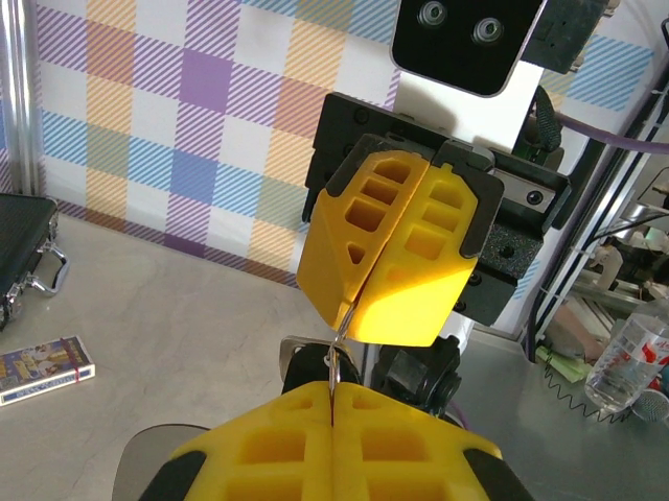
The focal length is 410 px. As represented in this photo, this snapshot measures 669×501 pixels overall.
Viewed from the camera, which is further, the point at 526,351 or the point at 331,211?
the point at 526,351

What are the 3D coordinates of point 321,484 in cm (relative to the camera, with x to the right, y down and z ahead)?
(-0.1, 3.2, 5.6)

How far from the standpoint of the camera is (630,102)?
61.7 centimetres

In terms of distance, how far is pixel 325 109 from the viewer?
164 millimetres

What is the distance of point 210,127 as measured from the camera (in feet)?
2.42

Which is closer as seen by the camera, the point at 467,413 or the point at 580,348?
the point at 467,413

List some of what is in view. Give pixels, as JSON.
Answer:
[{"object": "keyring", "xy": [335, 361]}]

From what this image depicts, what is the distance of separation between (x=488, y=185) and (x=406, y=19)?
61 millimetres

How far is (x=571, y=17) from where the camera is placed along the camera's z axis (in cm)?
12.0

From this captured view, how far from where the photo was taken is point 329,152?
0.17 m

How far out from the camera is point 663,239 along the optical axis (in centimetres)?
102.6

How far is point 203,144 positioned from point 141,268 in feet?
0.82

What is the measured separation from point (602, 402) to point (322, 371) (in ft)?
2.42

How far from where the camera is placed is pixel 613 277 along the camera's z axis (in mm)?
1107

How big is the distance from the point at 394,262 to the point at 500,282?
0.259ft

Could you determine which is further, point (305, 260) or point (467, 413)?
point (467, 413)

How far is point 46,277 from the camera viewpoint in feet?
1.92

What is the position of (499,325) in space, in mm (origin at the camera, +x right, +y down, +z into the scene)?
(329, 141, 788)
